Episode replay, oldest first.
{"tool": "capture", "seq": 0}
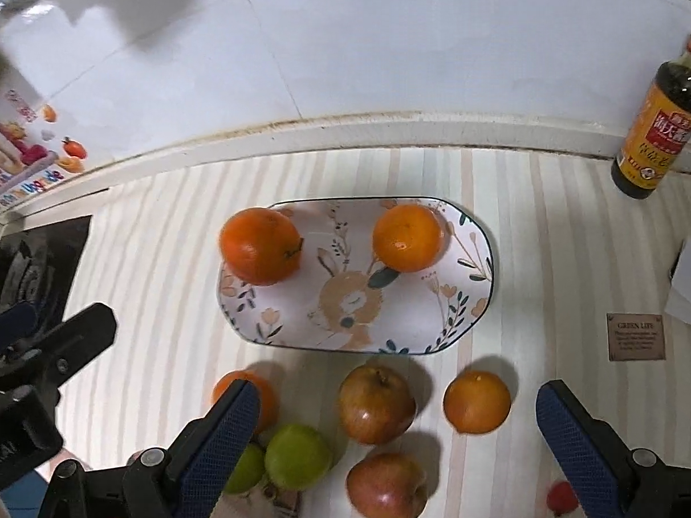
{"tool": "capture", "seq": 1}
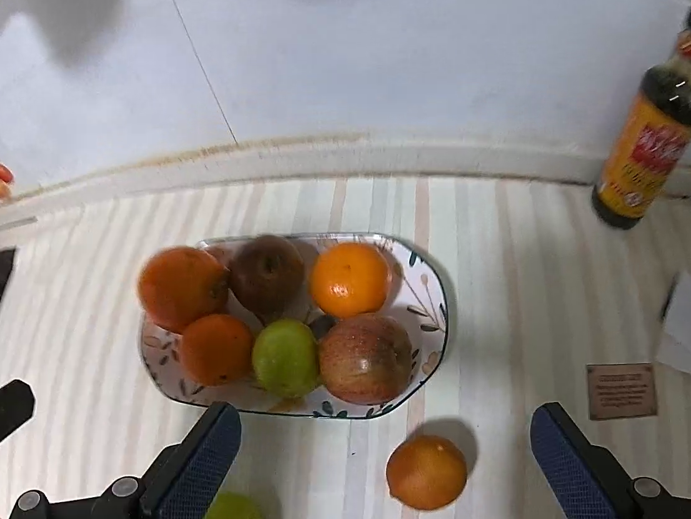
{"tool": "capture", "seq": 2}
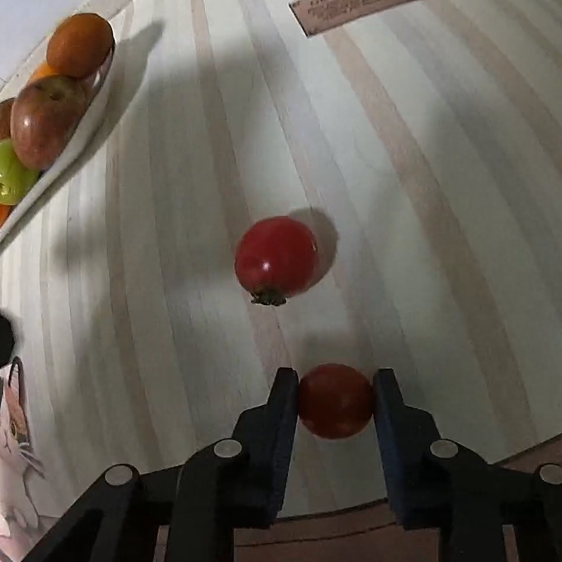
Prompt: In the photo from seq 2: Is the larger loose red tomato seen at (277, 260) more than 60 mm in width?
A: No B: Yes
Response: A

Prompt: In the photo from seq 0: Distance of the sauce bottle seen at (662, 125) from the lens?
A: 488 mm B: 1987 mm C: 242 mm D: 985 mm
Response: C

